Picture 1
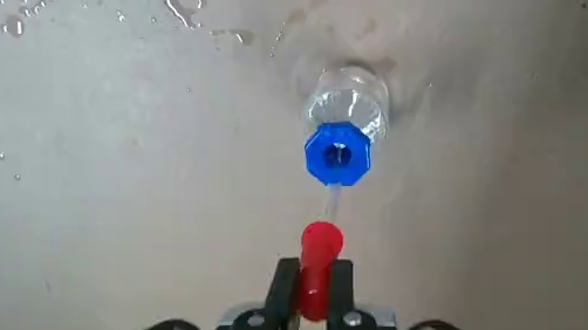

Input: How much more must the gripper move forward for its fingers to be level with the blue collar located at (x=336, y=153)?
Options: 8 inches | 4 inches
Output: 4 inches
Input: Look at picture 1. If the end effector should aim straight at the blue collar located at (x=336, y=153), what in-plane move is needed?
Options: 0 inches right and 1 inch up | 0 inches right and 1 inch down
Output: 0 inches right and 1 inch up
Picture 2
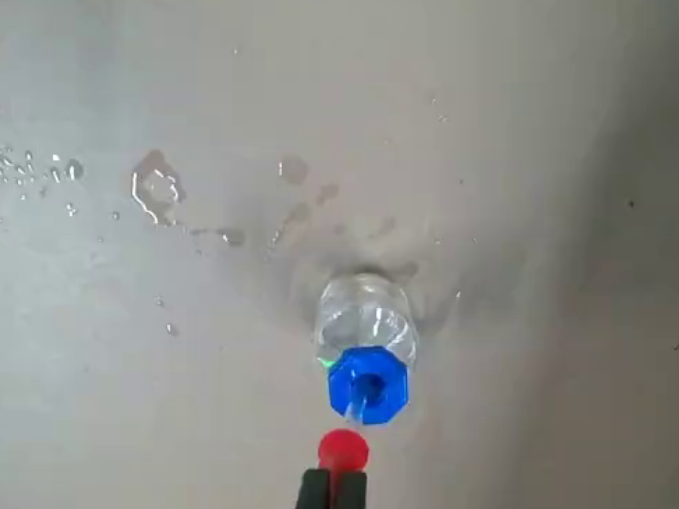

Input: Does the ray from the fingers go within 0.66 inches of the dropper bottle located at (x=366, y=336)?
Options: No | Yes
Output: No
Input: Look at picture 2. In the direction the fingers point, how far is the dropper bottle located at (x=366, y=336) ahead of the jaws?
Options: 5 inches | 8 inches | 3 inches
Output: 5 inches
